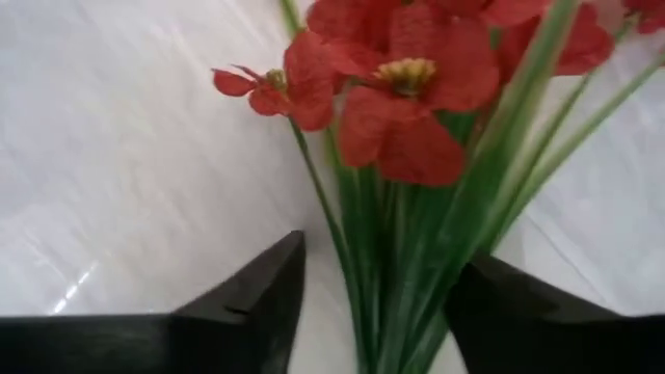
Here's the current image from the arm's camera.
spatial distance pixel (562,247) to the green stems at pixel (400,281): 0.06 m
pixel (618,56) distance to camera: 0.10 m
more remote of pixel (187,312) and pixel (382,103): pixel (382,103)
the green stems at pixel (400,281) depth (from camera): 0.09 m
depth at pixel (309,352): 0.11 m
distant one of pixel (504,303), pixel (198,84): pixel (198,84)
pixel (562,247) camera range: 0.11 m
